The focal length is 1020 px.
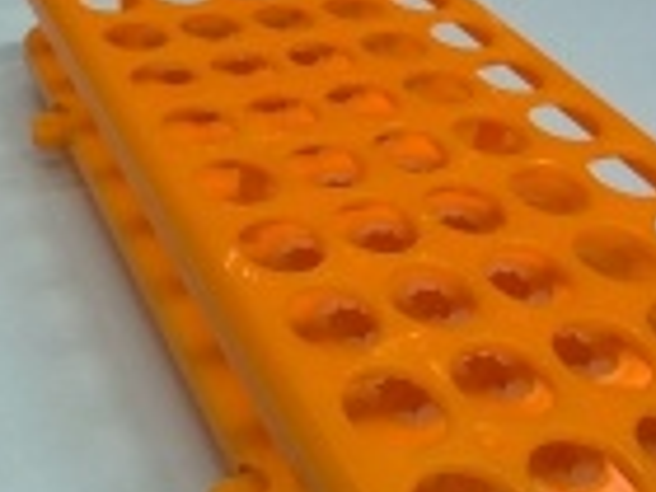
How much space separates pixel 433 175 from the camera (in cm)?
24.4

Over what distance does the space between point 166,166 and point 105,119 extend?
0.028m

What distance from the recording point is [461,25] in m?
0.305

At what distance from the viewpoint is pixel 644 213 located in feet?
0.803

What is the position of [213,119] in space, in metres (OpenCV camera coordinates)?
(-0.029, -0.031, 0.251)

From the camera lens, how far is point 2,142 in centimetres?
30.4

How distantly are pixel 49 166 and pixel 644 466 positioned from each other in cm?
18.4

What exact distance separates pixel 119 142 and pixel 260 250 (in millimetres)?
47

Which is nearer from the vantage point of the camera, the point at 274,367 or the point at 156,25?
the point at 274,367

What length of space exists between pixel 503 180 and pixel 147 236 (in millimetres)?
84

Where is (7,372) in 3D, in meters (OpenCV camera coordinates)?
(-0.077, 0.031, 0.238)

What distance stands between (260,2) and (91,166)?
0.235 feet

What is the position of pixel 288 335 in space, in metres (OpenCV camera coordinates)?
(-0.008, 0.017, 0.196)

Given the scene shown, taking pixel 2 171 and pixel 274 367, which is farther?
pixel 2 171

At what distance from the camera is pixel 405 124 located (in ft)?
0.847

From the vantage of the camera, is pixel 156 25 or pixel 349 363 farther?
pixel 156 25

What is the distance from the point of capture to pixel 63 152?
0.304 m

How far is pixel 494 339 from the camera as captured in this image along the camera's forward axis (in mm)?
205

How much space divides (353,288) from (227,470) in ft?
0.178

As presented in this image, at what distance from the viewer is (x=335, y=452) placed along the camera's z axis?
178 mm

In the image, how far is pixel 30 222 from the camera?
28.0cm
